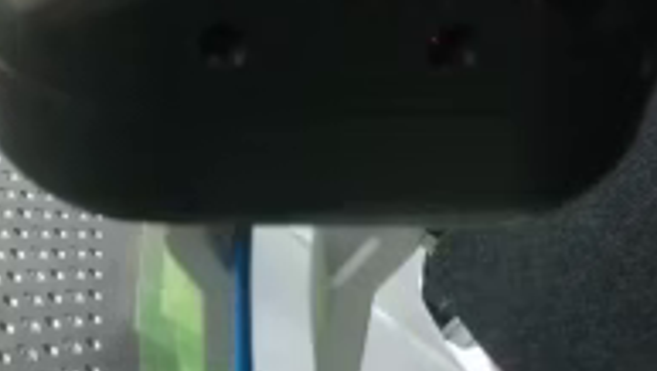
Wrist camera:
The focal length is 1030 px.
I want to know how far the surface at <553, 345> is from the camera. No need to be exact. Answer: 32 inches
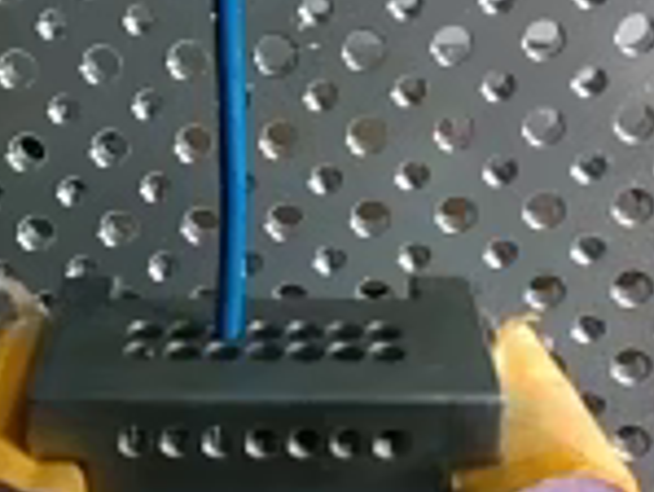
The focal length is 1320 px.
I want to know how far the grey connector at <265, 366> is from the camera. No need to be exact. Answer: 5 inches
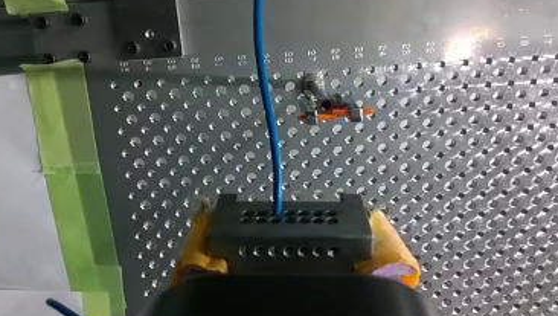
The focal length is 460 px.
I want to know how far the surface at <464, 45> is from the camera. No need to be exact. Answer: 15 inches
